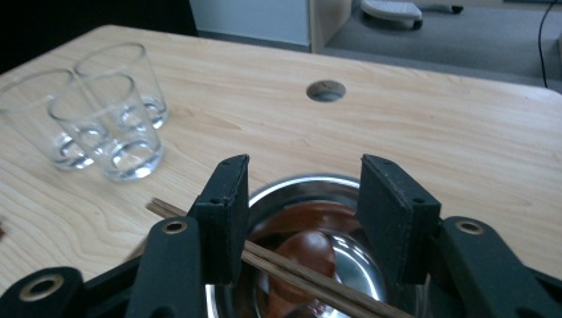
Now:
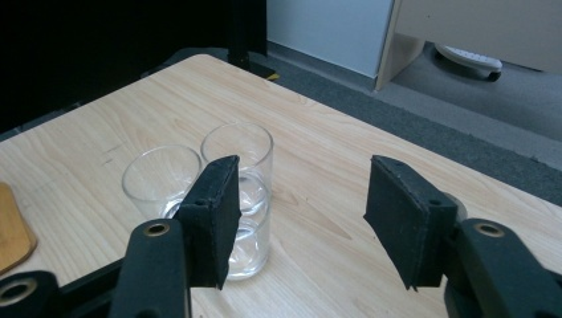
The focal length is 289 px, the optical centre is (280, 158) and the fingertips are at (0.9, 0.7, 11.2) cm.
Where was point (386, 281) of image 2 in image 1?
[270, 151]
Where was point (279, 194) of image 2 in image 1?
[175, 112]
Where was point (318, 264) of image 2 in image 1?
[209, 152]
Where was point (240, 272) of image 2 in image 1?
[135, 174]
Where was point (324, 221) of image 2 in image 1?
[216, 122]
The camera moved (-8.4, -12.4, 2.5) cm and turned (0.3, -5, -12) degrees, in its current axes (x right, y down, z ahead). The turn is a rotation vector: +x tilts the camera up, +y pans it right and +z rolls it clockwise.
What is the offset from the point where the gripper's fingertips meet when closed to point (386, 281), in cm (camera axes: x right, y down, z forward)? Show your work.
In image 1: (270, 151)
Lens distortion: small
With the camera's turn undone = (270, 151) rotated by (-0.3, 5, 12) degrees = (297, 153)
Shift in y = 153 - 281 = -128 px
Pixels from centre = 153 - 158 = -5 px
Depth = (focal length × move down - pixels from centre × move ahead) / shift = (289 × (-12.4) - (-5) × 2.5) / (-128) = (-3583.6 - (-12.5)) / (-128) = -3571.1 / (-128) = 27.9 cm
Right of the camera ≈ 10.4 cm
Down from the camera ≈ 11.9 cm
From the fingertips = (right, down, depth) - fingertips = (10.4, 11.9, 27.9) - (0.9, 0.7, 11.2) = (9.5, 11.2, 16.7) cm
Would closing now pinch that exact spot? no
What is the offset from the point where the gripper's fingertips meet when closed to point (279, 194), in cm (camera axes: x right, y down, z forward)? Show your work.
In image 1: (175, 112)
Lens distortion: small
With the camera's turn undone = (175, 112) rotated by (-0.3, 5, 12) degrees = (214, 97)
Shift in y = 97 - 194 = -97 px
Pixels from centre = 97 - 158 = -61 px
Depth = (focal length × move down - pixels from centre × move ahead) / shift = (289 × (-12.4) - (-61) × 2.5) / (-97) = (-3583.6 - (-152.5)) / (-97) = -3431.1 / (-97) = 35.4 cm
Right of the camera = (x - centre x) × depth / focal length = (279 - 280) × 35.4 / 289 = -0.1 cm
Down from the camera = (y - centre y) × depth / focal length = (194 - 158) × 35.4 / 289 = 4.4 cm
From the fingertips = (right, down, depth) - fingertips = (-0.1, 4.4, 35.4) - (0.9, 0.7, 11.2) = (-1.0, 3.7, 24.2) cm
Would closing now pinch that exact spot? no
